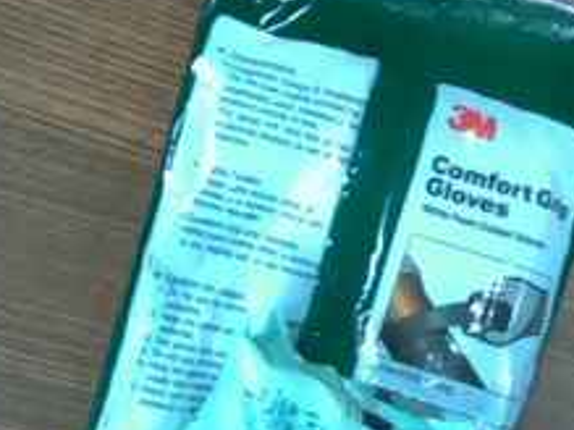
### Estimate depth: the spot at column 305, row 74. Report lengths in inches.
about 9.8 inches

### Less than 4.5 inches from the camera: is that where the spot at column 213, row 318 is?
nope

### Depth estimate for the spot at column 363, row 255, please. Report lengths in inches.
about 10.0 inches

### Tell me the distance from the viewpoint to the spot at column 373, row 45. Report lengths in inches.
about 10.0 inches

